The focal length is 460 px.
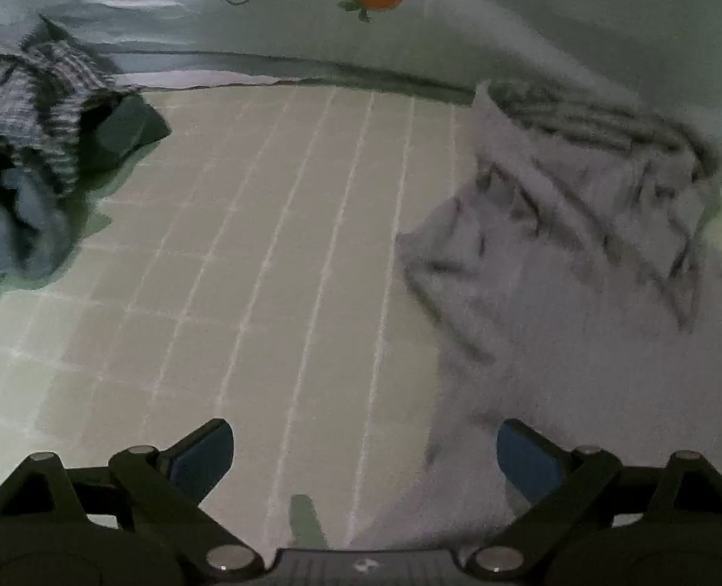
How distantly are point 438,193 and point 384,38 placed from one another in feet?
0.530

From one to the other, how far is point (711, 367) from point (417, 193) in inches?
9.40

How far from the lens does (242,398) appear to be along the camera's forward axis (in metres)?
0.219

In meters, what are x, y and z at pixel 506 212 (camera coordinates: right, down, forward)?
(0.099, -0.056, 0.296)

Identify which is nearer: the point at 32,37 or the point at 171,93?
the point at 32,37

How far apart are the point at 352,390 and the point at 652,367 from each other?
179 mm

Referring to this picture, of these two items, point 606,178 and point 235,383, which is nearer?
point 235,383

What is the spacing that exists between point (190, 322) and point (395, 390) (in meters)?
0.121

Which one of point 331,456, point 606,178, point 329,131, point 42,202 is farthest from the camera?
point 329,131

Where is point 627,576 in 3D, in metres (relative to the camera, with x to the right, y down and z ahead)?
(0.038, 0.039, 0.046)

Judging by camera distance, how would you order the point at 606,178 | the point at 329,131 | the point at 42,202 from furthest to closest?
the point at 329,131 → the point at 606,178 → the point at 42,202

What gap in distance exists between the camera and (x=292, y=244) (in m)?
0.283

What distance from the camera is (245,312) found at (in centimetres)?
25.0

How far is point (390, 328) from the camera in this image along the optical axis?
0.247 metres

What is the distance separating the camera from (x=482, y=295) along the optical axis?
251mm

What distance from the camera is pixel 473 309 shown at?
9.53 inches

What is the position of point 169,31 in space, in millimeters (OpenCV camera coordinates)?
(-196, -271, 381)

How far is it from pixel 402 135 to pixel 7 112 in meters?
0.308

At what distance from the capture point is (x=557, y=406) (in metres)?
0.216

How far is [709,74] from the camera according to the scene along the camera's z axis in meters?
0.299

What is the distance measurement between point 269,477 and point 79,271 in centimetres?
19.2

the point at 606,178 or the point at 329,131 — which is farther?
the point at 329,131

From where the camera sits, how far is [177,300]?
0.254 m
